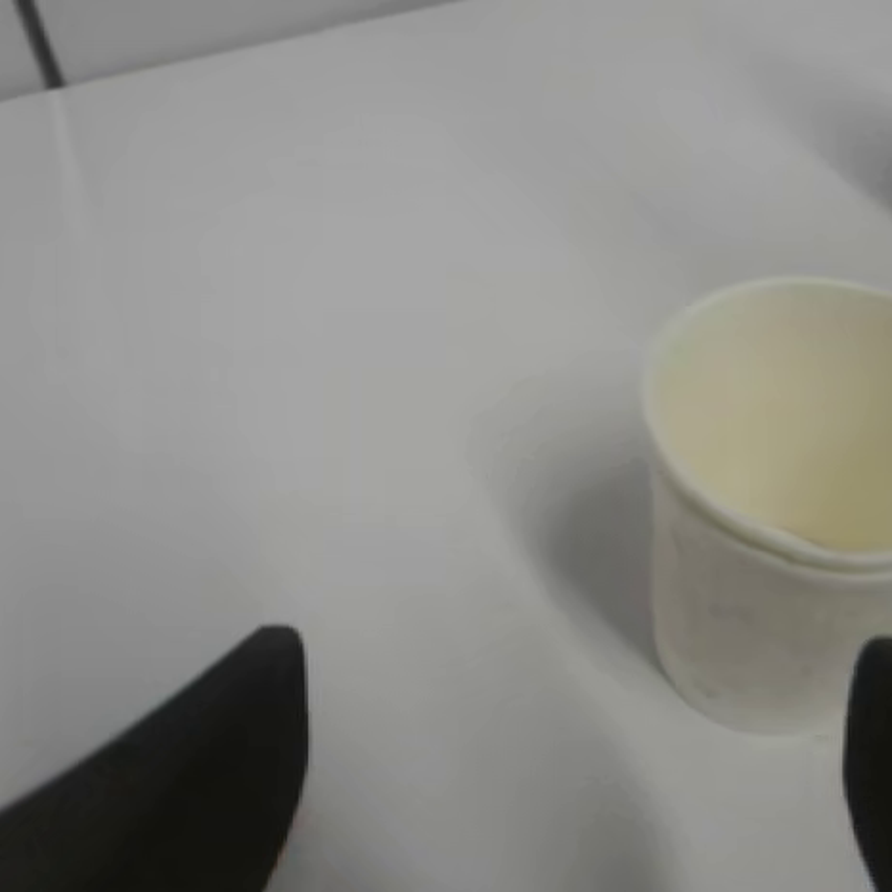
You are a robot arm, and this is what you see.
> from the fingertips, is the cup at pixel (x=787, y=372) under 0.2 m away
yes
